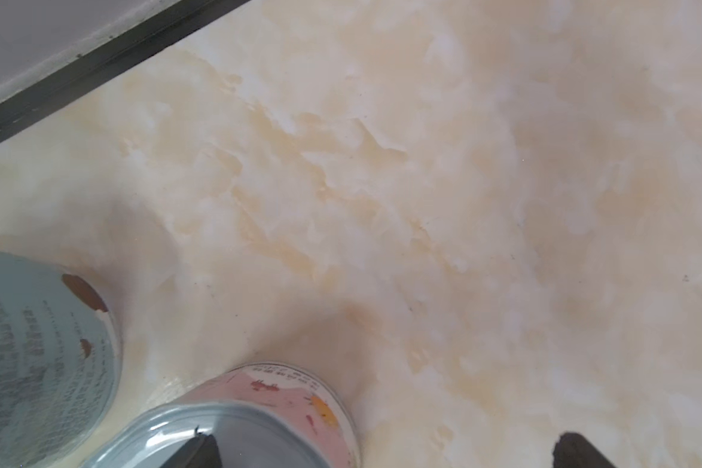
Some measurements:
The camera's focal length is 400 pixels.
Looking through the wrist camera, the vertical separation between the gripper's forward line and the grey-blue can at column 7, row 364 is 9 mm up.
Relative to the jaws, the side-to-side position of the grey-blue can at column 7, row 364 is 100 mm left.
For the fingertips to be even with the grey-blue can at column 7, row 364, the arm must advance 22 mm.
